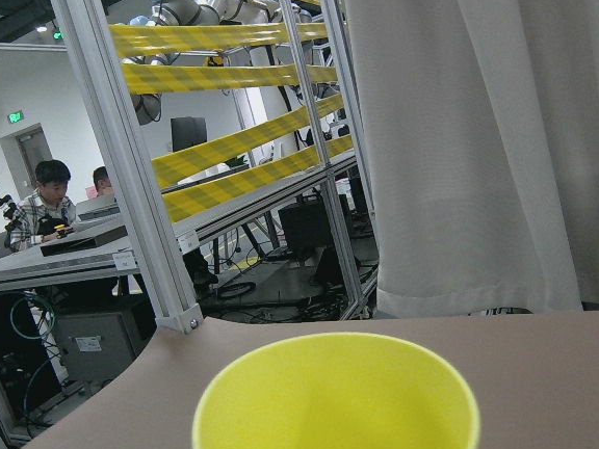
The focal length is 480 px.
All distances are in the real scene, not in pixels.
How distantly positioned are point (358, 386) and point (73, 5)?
16.53 inches

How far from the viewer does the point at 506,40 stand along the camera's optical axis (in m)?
0.754

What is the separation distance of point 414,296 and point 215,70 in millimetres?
1121

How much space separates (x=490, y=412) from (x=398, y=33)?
0.781m

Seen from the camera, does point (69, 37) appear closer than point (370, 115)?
Yes

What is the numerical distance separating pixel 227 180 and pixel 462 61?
97.0cm

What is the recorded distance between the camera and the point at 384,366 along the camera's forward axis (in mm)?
155

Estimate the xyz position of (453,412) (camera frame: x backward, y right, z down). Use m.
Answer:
(-0.133, 0.043, 0.052)

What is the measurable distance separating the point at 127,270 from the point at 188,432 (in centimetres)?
115.7

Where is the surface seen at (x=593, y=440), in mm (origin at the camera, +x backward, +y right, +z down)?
(-227, 139, 102)

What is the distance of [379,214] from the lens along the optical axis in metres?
0.968

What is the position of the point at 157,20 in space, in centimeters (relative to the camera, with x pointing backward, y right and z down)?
(-173.7, -51.0, -73.5)

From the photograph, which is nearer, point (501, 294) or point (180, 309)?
point (180, 309)

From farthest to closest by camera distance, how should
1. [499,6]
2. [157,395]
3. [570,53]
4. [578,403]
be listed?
[570,53]
[499,6]
[157,395]
[578,403]

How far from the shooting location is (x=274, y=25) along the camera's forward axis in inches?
82.36

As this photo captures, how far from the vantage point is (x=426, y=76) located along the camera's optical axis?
90.3 cm

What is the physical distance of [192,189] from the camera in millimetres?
1504

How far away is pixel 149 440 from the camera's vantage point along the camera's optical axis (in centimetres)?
33.3

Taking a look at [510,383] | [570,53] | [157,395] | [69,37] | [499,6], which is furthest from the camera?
[570,53]

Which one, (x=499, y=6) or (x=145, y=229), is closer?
(x=145, y=229)

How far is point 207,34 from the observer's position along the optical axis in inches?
65.69

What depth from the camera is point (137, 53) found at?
1.377 meters

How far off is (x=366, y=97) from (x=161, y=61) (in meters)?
0.972
